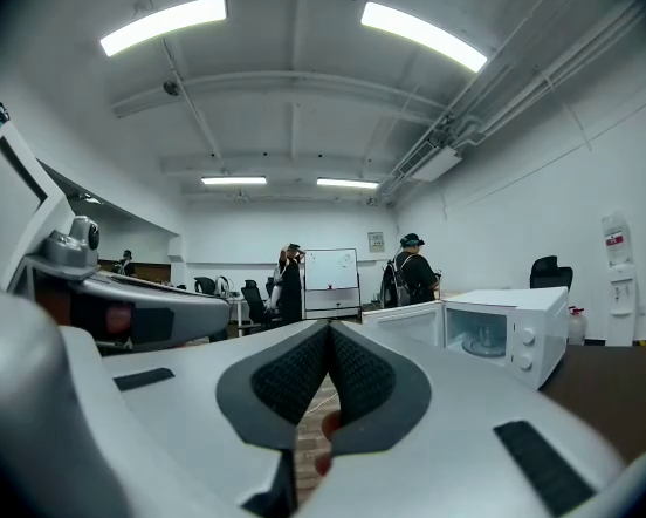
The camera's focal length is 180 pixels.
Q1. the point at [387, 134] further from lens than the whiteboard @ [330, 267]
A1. No.

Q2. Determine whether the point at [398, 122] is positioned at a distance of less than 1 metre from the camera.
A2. No.

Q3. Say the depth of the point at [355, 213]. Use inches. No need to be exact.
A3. That's 179 inches.

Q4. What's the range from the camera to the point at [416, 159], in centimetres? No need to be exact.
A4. 248 centimetres.

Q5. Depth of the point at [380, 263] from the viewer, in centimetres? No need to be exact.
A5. Approximately 454 centimetres.

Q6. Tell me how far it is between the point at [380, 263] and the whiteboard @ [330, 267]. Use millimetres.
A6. Straight line: 1473 millimetres.

